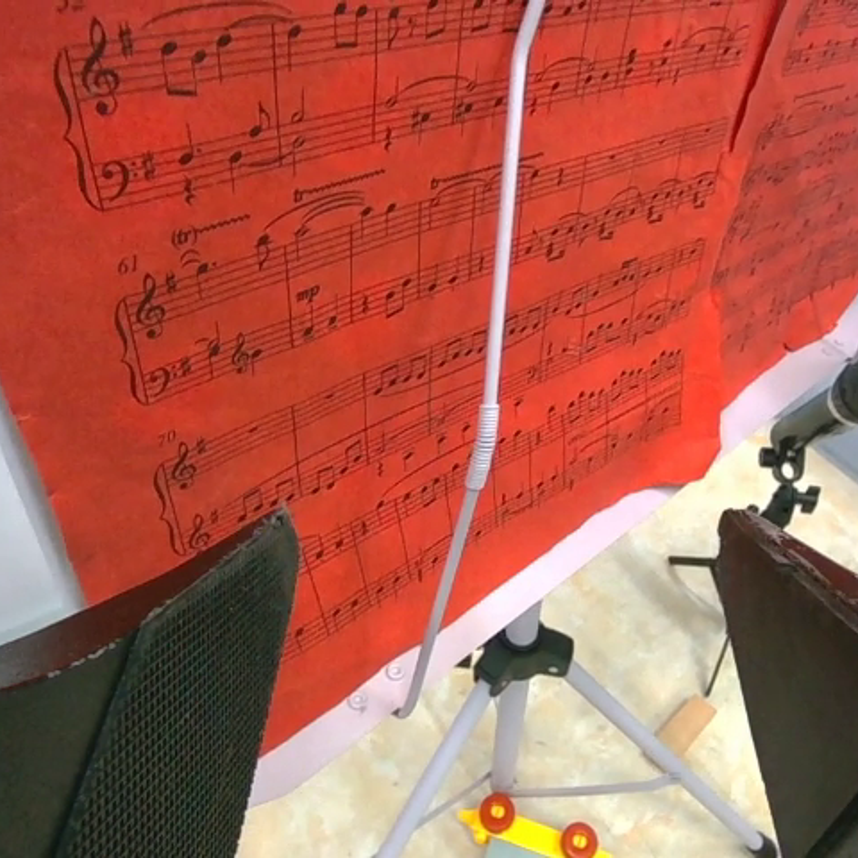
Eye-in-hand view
depth of the silver leg @ column 476, row 701
(A) 189 centimeters
(B) 118 centimeters
(C) 46 centimeters
(D) 74 centimeters
(C)
Determine whether the silver leg @ column 476, row 701 is positioned to the right of the gripper in the frame.
(A) No
(B) Yes
(A)
